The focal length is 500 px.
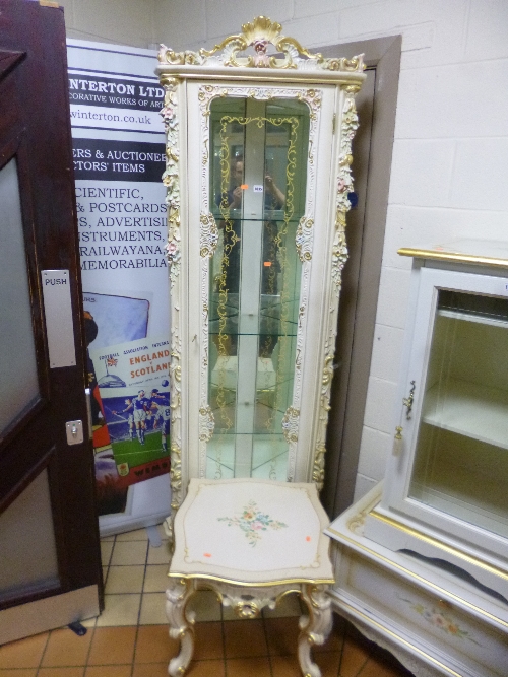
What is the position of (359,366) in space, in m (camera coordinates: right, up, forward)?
(0.38, -0.10, 1.81)

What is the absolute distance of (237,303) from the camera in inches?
67.7

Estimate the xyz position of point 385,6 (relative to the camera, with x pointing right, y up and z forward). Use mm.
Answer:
(401, 1013, 1513)

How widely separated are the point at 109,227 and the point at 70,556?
46.6 inches

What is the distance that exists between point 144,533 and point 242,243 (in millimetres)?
1415

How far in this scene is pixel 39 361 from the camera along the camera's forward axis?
1481 millimetres

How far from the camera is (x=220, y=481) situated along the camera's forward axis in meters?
1.73

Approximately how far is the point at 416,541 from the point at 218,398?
782mm

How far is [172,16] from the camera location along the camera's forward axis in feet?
6.88

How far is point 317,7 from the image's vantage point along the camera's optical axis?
5.44 feet

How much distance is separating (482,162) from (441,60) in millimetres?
325

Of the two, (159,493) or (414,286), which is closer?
(414,286)

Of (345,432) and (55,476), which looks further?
(345,432)

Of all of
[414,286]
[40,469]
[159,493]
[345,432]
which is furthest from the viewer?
[159,493]

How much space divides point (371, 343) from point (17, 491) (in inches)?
49.5

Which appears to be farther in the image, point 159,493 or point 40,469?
point 159,493

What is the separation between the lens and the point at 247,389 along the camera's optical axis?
181 cm

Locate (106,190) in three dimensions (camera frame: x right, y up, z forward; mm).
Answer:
(-549, 551, 1844)

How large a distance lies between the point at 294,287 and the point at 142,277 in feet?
2.20

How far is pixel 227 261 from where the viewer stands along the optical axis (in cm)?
167

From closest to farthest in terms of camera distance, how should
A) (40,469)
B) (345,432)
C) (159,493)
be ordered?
1. (40,469)
2. (345,432)
3. (159,493)

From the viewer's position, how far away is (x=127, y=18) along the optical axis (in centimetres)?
211

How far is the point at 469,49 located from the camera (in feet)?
4.56
